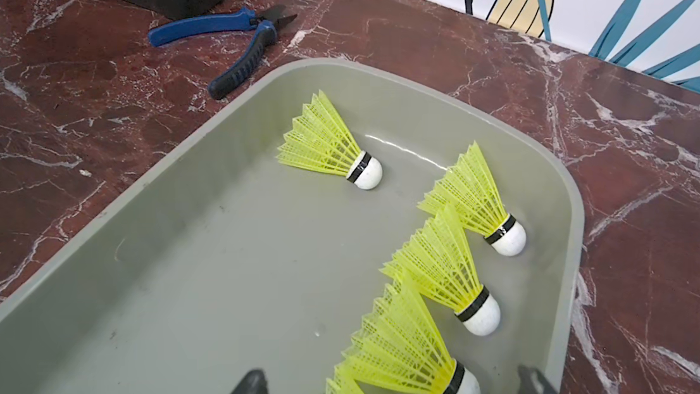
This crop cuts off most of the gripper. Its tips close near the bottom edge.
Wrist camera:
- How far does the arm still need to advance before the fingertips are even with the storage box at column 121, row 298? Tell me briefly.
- Estimated 13.5 cm.
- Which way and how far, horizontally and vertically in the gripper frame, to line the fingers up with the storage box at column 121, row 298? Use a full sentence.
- The gripper should go 17.0 cm to the left and 11.0 cm down.
